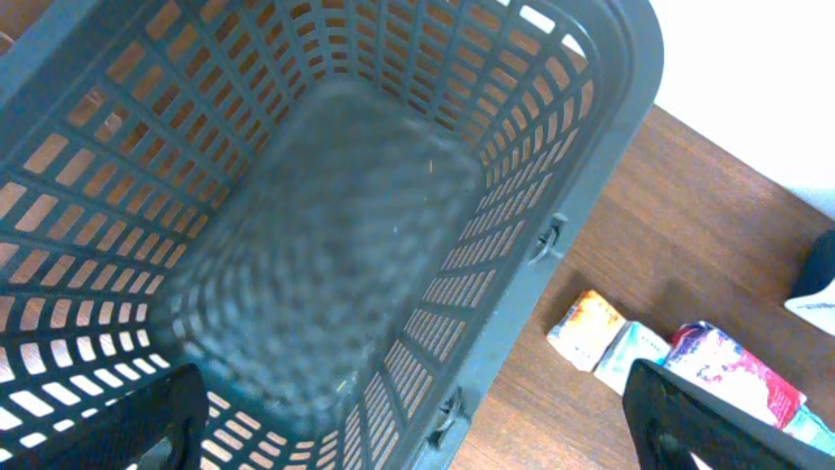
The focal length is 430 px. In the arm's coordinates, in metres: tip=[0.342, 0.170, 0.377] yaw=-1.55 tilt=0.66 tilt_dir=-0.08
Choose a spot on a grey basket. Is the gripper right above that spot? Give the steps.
Grey basket: pixel (305, 174)
Where the gripper would land: (388, 335)
Gap right in the picture ≈ -0.095 m
Gap up in the picture ≈ 0.174 m
Picture right, in the arm's axes = (cos(yaw), sin(yaw)) = (cos(-1.55), sin(-1.55)) = (0.021, -1.000)
Picture up, in the arm's axes = (-sin(yaw), cos(yaw)) = (1.000, 0.021)
Move = gap right · picture right + gap up · picture up = -0.095 · (0.021, -1.000) + 0.174 · (1.000, 0.021) = (0.172, 0.099) m
Goal = tip + move = (0.342, 0.170) + (0.172, 0.099) = (0.514, 0.269) m
Length of the move = √(0.172² + 0.099²) = 0.198 m
Lined up (within 0.02 m)? 0.198 ≥ 0.02, so no
